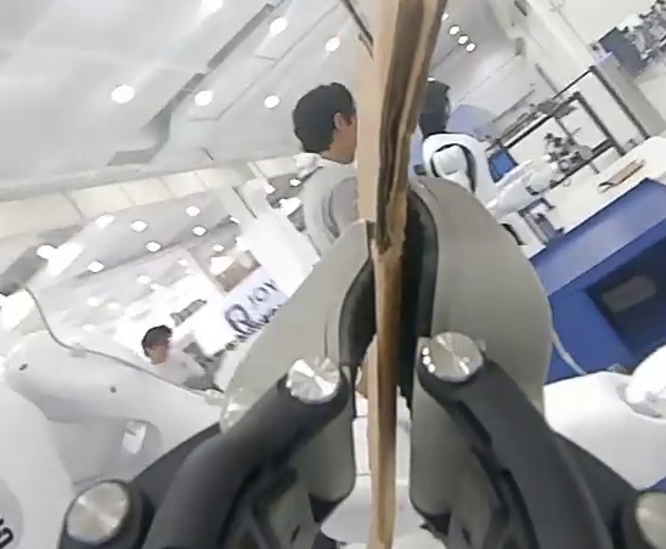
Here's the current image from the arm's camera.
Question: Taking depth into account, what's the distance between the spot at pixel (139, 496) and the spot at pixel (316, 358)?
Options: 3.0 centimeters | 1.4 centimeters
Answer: 3.0 centimeters

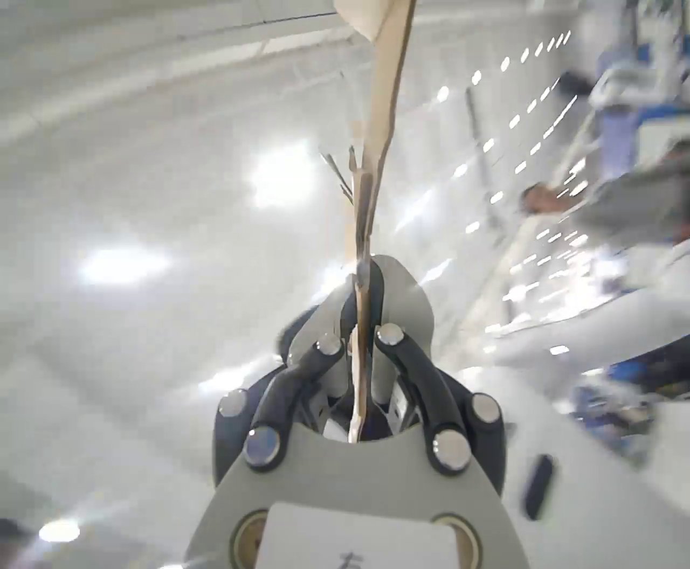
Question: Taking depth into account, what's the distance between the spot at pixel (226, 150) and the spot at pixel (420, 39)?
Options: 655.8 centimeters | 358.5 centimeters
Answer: 358.5 centimeters

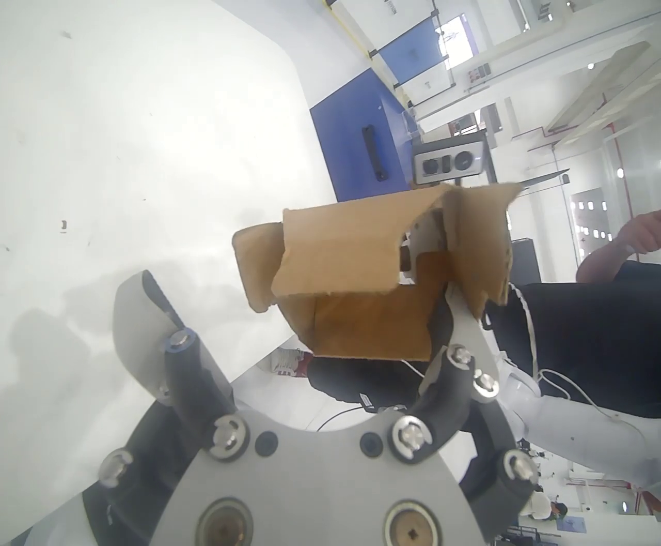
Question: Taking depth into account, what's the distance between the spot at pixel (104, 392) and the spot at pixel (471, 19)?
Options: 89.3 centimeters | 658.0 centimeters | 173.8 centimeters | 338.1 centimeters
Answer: 658.0 centimeters

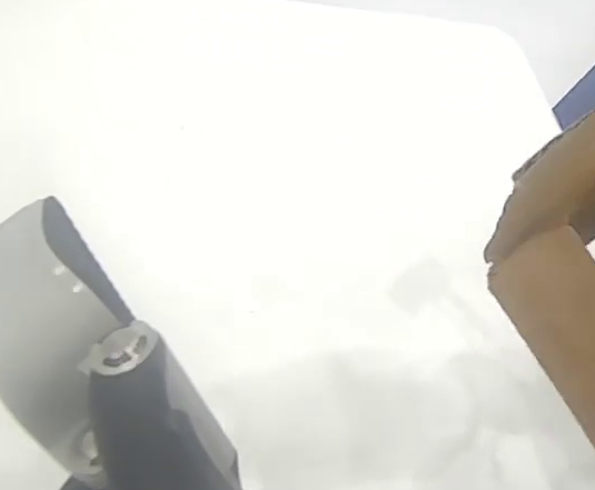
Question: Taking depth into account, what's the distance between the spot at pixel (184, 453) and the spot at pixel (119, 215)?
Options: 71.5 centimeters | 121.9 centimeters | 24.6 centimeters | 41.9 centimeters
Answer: 41.9 centimeters

